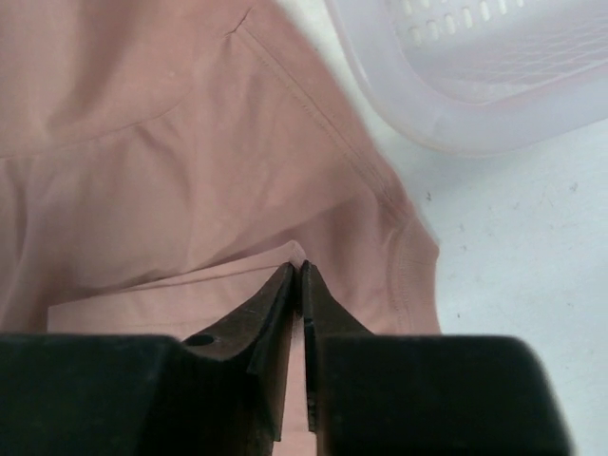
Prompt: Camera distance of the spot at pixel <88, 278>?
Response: 8.0 in

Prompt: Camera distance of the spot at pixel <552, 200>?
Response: 8.4 in

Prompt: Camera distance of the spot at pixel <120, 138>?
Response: 7.5 in

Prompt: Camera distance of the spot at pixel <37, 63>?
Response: 7.2 in

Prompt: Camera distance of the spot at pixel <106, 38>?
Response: 7.2 in

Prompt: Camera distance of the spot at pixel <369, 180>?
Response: 8.0 in

